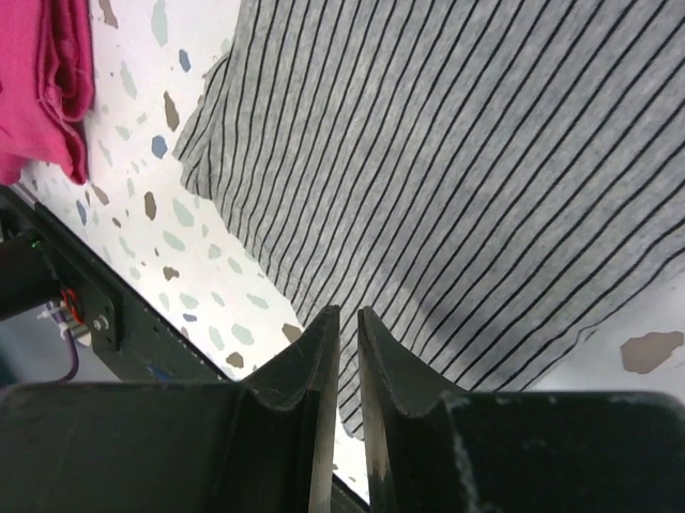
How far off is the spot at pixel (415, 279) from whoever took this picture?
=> 16.9 cm.
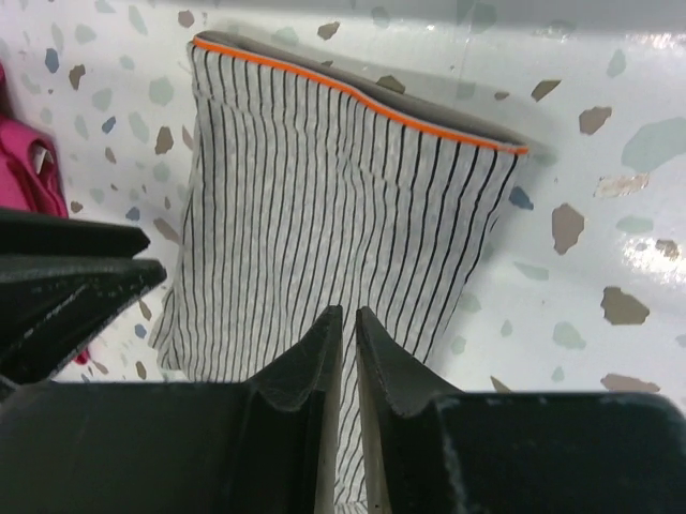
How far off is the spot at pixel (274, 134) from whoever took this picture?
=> 19.8 cm.
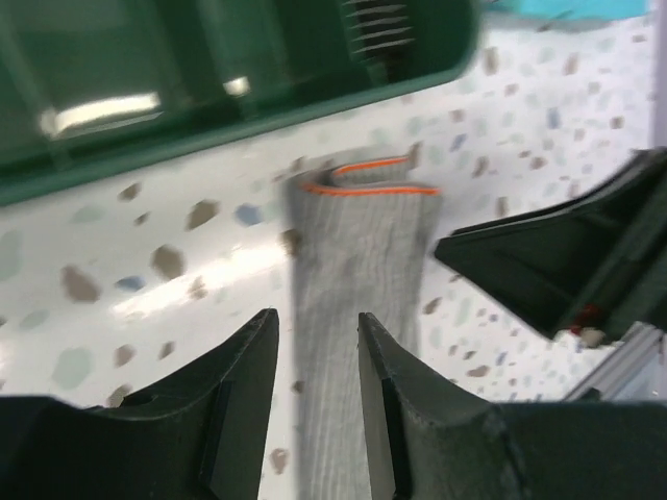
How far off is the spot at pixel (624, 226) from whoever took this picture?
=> 18.4 cm.
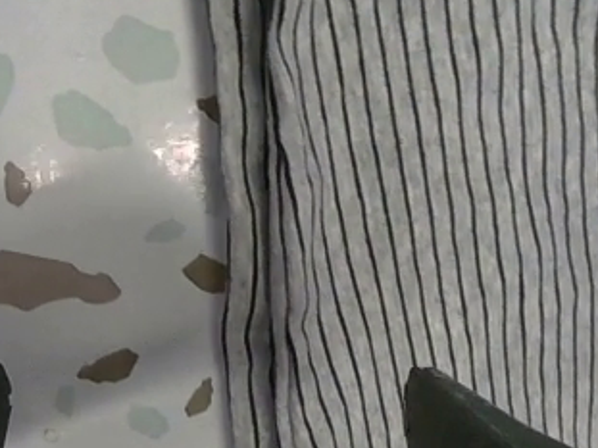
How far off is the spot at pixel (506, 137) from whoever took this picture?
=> 20.0 cm.
